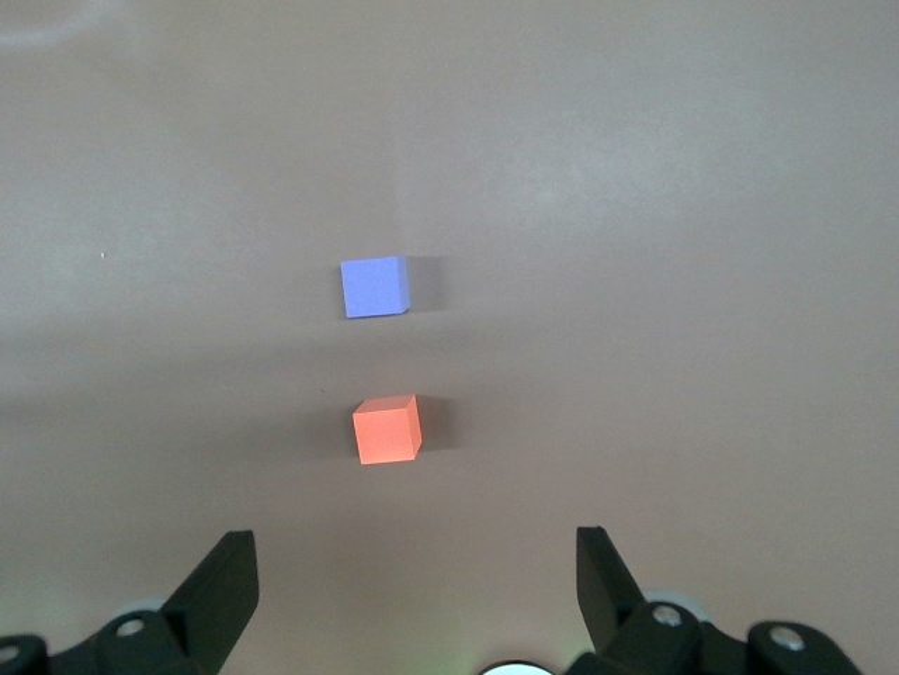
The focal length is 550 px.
Operator: Relative to the hand, does the orange block near (x=388, y=428) fall on the left or right?
Robot: Left
Operator: How much do the fingers need to go left or right to get in line with the blue block near (x=375, y=281), in mm? Roughly is fine.
Robot: Left by 66 millimeters
Operator: What is the up/down distance the TCP must travel in the tool frame to align with the blue block near (x=375, y=281), in mm? Roughly is fine.
Robot: Up by 72 millimeters
Operator: Moving forward 200 millimeters along where it's aimed, does the hand stay short of the orange block near (x=388, y=428)? Answer yes or no.
Robot: Yes
